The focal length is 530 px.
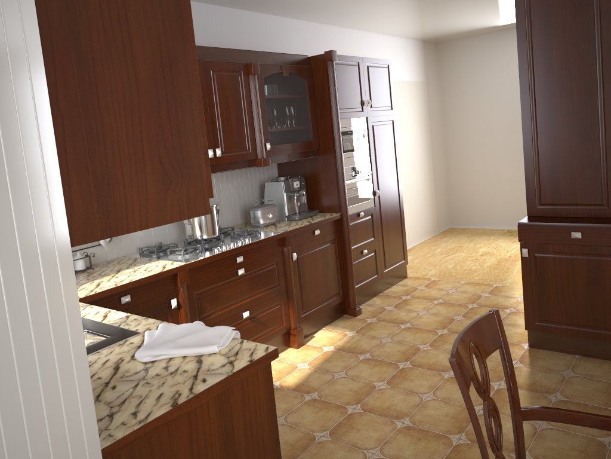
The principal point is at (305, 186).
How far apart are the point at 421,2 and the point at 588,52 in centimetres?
184

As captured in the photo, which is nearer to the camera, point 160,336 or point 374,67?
point 160,336

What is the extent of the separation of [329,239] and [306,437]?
5.43 ft

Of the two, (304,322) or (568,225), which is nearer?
(568,225)

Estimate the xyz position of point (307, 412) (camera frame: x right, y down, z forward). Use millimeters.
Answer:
(11, 1177, 2759)

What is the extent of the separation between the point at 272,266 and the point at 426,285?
180 centimetres

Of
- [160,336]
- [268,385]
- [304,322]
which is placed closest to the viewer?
[268,385]

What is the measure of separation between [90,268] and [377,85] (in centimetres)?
279

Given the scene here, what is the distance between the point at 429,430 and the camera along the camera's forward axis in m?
2.49

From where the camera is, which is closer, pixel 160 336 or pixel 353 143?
pixel 160 336

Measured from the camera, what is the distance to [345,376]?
10.2 ft

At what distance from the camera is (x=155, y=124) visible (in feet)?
4.25

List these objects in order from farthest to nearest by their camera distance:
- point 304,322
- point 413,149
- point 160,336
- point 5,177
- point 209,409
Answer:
point 413,149
point 304,322
point 160,336
point 209,409
point 5,177

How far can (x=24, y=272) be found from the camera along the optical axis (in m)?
0.89

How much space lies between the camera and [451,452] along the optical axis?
2.31 m

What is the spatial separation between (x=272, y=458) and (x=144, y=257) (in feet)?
5.91

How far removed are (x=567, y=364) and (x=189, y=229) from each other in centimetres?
235

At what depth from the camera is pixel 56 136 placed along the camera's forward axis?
1.10 metres

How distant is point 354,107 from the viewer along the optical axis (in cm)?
427

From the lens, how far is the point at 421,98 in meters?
6.55

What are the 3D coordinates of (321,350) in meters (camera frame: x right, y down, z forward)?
(0.11, 1.09, 3.52)

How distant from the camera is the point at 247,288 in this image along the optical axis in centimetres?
328

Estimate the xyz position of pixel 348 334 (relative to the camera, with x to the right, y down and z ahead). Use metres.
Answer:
(0.30, 1.05, 3.74)
